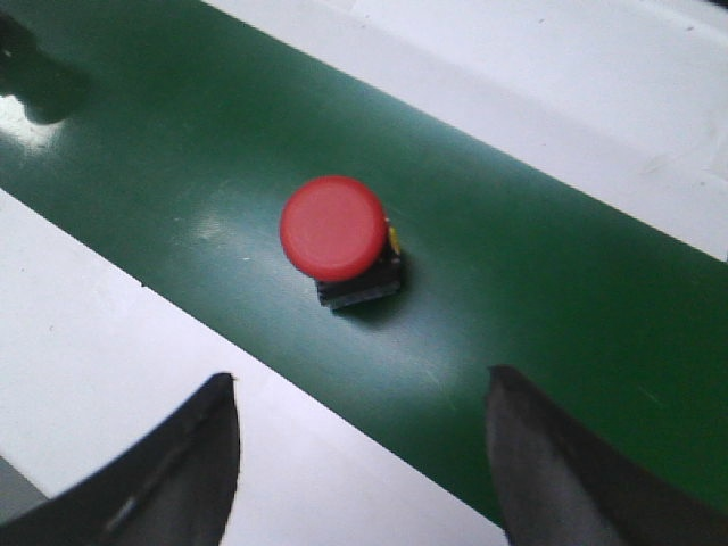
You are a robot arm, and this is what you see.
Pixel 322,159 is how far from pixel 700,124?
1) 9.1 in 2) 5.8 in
1
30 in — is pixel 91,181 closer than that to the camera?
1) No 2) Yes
2
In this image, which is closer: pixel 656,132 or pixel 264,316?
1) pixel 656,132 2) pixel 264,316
2
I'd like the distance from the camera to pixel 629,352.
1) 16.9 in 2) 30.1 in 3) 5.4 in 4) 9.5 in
4
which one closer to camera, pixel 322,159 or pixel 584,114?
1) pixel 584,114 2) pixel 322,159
2
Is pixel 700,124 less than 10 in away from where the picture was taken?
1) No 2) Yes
1
